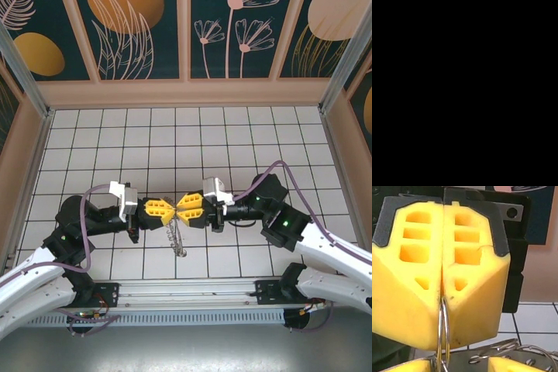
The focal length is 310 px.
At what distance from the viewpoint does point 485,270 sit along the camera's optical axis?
10.5 cm

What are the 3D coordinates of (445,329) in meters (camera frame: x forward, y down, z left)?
(0.090, 0.014, 0.006)

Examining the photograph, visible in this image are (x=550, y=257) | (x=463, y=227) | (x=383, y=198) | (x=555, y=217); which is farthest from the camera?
(x=550, y=257)

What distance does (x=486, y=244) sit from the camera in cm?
11.8

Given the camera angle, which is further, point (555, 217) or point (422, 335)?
point (555, 217)

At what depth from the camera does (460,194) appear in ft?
0.476

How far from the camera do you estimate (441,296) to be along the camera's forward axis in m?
0.096

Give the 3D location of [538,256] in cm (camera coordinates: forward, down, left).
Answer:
(74.2, -5.6, -17.6)

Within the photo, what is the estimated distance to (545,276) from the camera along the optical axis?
763mm

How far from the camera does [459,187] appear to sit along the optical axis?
150 millimetres

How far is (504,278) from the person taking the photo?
0.111 meters

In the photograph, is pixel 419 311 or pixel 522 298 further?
pixel 522 298

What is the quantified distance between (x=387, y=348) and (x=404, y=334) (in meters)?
0.333

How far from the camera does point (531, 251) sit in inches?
29.05

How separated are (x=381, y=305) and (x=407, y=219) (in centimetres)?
4.0

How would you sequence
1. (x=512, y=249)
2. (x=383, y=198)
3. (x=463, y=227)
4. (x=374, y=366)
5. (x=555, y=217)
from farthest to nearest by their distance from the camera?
1. (x=555, y=217)
2. (x=374, y=366)
3. (x=512, y=249)
4. (x=383, y=198)
5. (x=463, y=227)

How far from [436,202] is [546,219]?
605 millimetres

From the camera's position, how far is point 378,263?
102 mm

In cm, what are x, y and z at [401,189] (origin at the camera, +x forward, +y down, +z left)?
(14.8, -4.4, 3.1)

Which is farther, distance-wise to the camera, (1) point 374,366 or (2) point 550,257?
(2) point 550,257

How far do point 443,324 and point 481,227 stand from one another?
52 mm

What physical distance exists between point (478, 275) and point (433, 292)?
1.7cm

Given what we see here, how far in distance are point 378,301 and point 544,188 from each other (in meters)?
0.630
